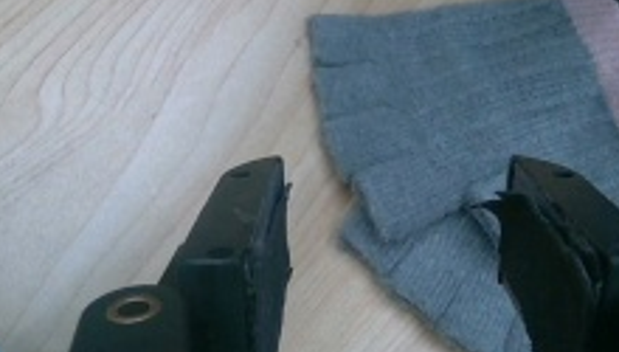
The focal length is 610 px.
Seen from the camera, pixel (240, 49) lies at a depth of 23.4 centimetres.
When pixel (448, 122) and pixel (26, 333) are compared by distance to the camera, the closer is pixel (26, 333).
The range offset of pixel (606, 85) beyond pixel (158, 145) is 3.3 centimetres.
